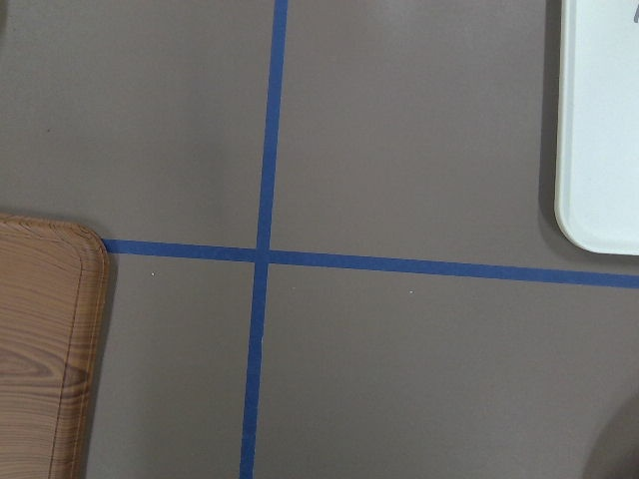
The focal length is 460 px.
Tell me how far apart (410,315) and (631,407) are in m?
0.183

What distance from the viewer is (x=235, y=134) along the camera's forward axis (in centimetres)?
34.7

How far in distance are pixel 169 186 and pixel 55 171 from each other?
83 millimetres

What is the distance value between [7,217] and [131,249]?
0.088m

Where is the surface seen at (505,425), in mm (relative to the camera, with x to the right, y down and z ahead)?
(138, 137, 346)

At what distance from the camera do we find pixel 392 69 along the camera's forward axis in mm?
355

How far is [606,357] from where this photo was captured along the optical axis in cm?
35.2

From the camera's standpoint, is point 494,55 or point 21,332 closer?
point 21,332

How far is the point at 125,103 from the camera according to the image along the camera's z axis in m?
0.345

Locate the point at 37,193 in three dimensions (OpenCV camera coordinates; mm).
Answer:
(-207, -36, 339)

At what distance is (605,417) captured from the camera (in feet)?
1.145

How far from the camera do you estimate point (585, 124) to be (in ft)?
1.169

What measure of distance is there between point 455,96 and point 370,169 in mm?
87

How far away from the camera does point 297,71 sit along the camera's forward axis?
35.2 cm

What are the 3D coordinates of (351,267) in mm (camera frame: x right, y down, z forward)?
(24, 19, 347)

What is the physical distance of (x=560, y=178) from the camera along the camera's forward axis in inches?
13.68

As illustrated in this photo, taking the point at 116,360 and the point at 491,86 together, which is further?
the point at 491,86

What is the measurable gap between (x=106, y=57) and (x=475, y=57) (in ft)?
0.918

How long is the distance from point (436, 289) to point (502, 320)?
0.181ft

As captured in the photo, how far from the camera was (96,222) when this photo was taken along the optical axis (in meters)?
0.340
